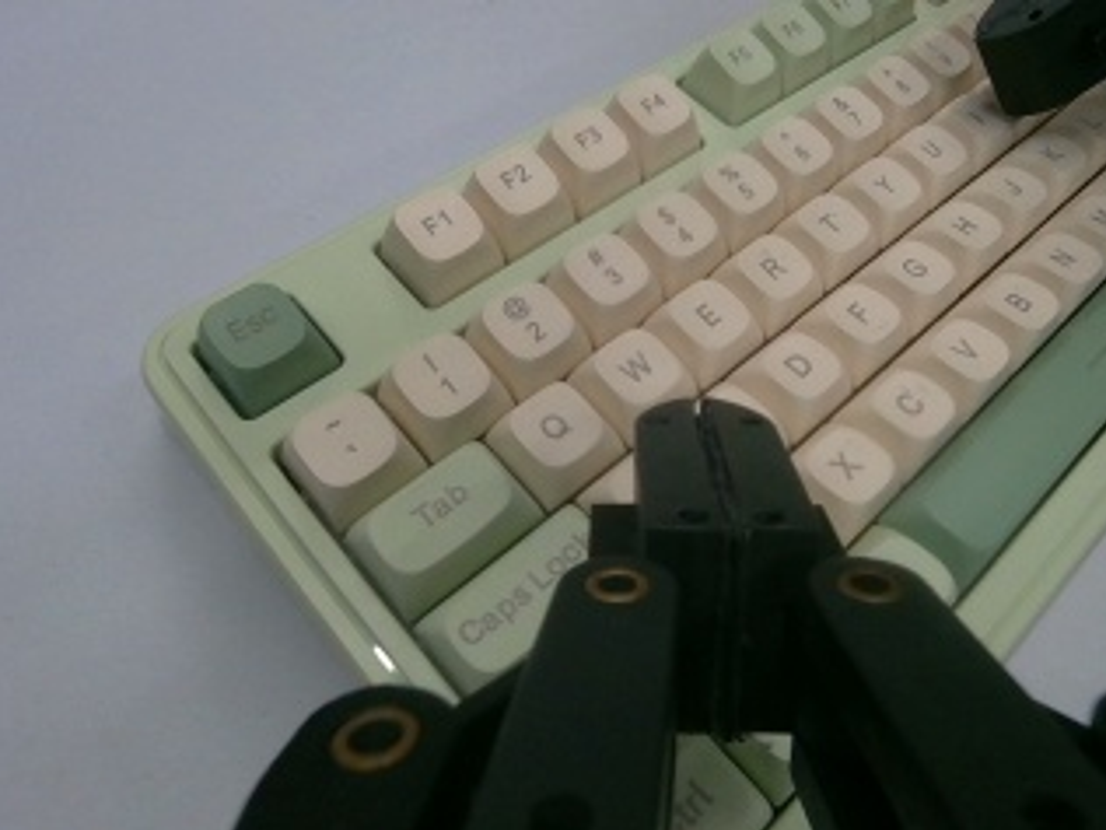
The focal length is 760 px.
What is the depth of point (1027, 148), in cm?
18.0
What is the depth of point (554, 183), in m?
0.153
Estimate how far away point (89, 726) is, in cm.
12.8
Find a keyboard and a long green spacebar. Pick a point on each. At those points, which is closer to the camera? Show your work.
Keyboard: pixel (782, 236), depth ≈ 15.9 cm
Long green spacebar: pixel (967, 499), depth ≈ 13.1 cm
Comparison: 13.1 < 15.9
Answer: long green spacebar
